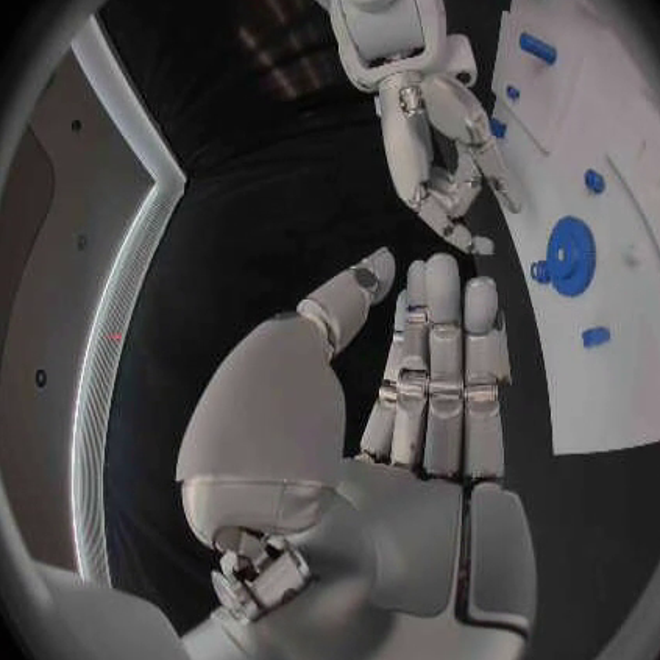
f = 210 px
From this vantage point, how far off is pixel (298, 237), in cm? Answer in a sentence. Pixel (298, 237) is at a depth of 81.8 cm.
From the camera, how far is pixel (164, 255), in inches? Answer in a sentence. In camera coordinates, pixel (164, 255) has a depth of 46.1 in.
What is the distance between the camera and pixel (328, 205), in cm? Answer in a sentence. Seen from the camera, pixel (328, 205) lies at a depth of 83.0 cm.
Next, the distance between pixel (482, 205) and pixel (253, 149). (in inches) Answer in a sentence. The actual distance between pixel (482, 205) and pixel (253, 149) is close to 55.6 in.
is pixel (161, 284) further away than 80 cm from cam Yes.
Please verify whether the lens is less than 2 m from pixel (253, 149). Yes.
